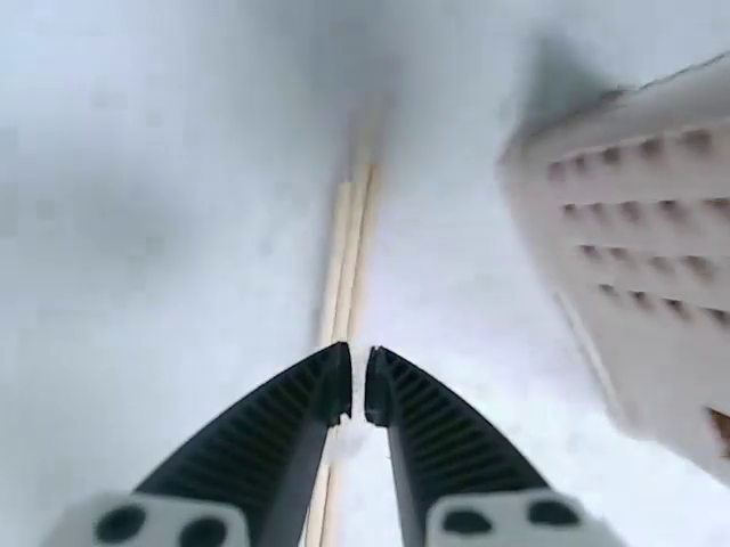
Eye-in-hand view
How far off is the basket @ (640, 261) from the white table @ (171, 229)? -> 152 mm.
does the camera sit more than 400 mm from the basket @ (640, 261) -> No.
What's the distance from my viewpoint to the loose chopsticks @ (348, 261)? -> 192 mm.
